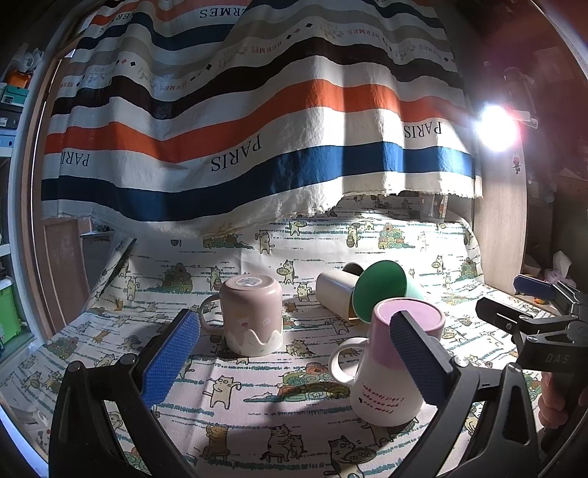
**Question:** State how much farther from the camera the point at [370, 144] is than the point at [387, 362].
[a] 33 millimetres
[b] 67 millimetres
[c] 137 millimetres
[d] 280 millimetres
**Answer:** d

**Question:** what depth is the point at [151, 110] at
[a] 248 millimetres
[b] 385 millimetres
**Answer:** b

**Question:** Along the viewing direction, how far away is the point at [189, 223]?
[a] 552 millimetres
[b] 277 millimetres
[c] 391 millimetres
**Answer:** c

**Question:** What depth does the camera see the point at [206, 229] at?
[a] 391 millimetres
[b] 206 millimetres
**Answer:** a

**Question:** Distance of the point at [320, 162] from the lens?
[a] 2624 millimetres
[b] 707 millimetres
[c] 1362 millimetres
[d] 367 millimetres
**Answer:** d

